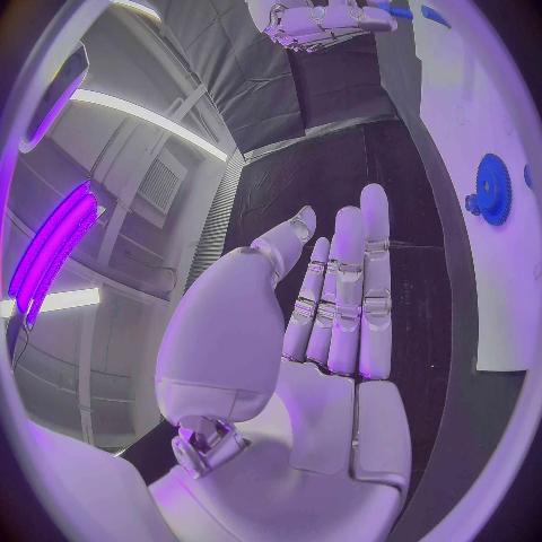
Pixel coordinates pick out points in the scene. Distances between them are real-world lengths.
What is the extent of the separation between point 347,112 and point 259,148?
2.784 feet

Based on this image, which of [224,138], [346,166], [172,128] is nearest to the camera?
[346,166]

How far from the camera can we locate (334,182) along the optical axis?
81.9 centimetres

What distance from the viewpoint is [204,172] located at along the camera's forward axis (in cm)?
178.7

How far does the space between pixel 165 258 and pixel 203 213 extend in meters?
0.611

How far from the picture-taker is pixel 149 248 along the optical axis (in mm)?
1367

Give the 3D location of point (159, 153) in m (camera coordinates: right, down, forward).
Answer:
(-1.427, -1.198, 1.372)

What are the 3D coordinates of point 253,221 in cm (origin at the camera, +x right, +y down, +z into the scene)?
(-14.5, -28.8, 105.2)

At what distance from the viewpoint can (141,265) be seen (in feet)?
4.162

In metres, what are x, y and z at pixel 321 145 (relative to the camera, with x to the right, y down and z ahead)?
(0.351, -0.760, 0.958)

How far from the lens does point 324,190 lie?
2.752ft

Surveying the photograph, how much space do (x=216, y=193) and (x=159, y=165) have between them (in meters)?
0.883

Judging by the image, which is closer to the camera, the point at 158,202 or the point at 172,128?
the point at 172,128

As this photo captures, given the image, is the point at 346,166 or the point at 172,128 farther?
the point at 172,128

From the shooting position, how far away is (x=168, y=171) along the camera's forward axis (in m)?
1.519

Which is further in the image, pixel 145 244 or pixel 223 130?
pixel 223 130

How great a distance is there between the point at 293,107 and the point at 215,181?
1.130m

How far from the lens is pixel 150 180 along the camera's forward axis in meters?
1.325

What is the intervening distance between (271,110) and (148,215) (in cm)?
154.6

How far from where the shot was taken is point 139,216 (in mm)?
1264

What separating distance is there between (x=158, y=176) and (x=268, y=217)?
61.58 inches

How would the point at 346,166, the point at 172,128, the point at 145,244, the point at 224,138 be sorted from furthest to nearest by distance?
1. the point at 224,138
2. the point at 145,244
3. the point at 172,128
4. the point at 346,166

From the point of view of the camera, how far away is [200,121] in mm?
1921
